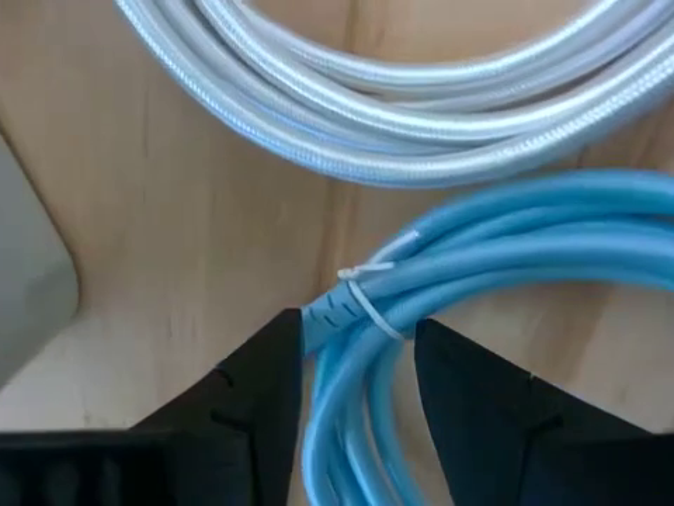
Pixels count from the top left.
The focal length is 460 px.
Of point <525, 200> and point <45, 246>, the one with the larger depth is point <45, 246>.
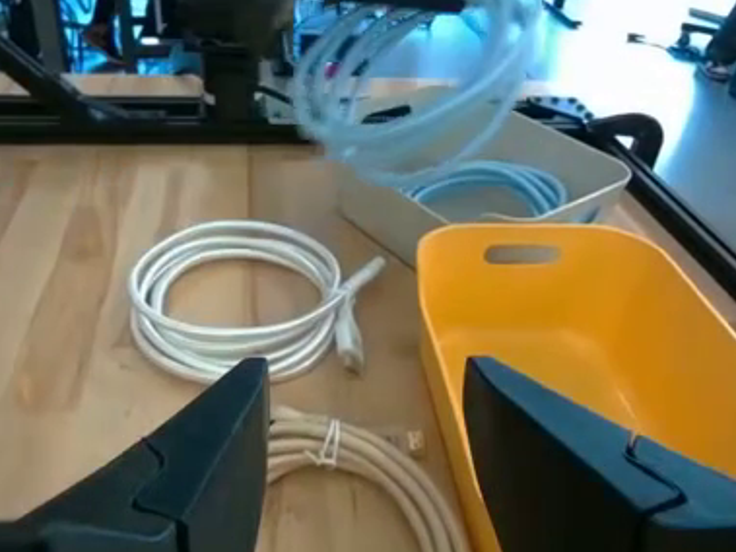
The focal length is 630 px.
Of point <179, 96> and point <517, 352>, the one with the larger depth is point <179, 96>.
